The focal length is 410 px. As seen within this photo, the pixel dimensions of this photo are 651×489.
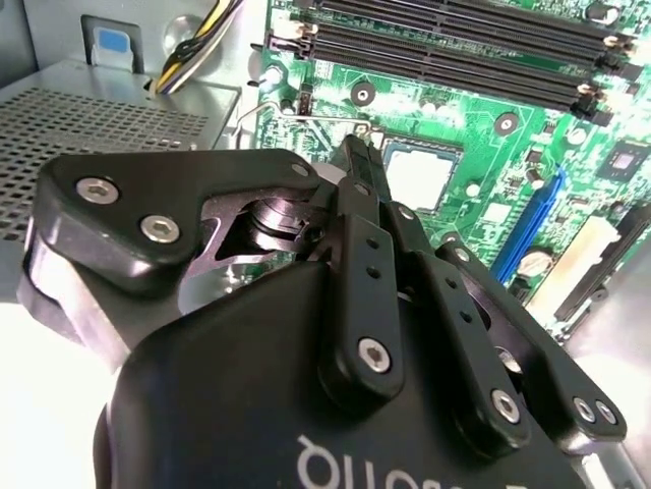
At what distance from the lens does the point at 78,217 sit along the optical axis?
7.2 centimetres

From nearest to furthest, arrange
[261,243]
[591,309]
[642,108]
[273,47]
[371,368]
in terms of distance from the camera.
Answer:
[371,368] < [261,243] < [273,47] < [642,108] < [591,309]

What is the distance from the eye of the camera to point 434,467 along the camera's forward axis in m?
0.067

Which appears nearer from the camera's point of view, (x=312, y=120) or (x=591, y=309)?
(x=312, y=120)

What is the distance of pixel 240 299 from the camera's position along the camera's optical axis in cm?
7.8

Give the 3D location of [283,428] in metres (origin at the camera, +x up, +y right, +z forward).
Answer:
(-0.028, -0.006, 0.061)

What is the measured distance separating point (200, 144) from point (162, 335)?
10.2 cm

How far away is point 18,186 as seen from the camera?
115 millimetres

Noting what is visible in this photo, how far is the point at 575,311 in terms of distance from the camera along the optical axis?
276 millimetres

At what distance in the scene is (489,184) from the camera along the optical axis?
0.746 feet

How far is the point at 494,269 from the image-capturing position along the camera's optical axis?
0.260m

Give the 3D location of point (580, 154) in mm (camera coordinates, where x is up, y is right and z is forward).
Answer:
(48, 139, 216)

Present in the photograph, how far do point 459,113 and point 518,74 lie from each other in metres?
0.031

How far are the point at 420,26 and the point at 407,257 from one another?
0.377 ft

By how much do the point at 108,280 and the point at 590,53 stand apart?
0.698ft

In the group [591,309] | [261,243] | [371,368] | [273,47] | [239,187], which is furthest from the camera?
[591,309]

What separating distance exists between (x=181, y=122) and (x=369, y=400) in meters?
0.138

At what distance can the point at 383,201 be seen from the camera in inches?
5.47

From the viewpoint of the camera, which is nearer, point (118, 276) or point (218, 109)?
point (118, 276)

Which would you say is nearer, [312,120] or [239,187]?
[239,187]

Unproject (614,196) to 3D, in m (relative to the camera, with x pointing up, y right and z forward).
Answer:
(0.027, 0.170, 0.232)

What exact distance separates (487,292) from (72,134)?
0.148m

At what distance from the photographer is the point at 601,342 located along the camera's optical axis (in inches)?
12.08
